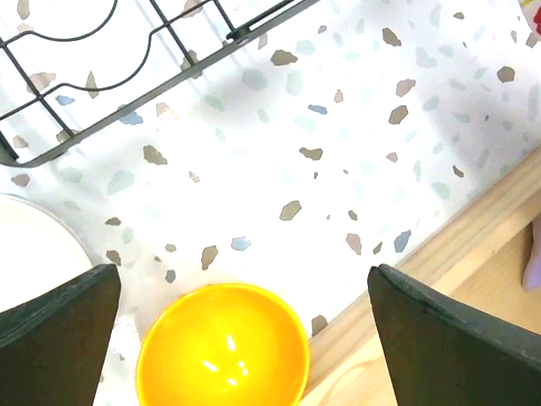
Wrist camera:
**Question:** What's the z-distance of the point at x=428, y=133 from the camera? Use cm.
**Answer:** 37.0 centimeters

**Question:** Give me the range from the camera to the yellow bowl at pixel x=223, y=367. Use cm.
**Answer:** 30.2 centimeters

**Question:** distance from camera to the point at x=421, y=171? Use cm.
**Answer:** 37.0 centimeters

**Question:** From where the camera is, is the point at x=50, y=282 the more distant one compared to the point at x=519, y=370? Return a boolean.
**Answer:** true

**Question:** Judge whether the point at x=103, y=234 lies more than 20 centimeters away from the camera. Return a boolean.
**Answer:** true

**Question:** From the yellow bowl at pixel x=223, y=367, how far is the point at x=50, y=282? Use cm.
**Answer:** 13.0 centimeters

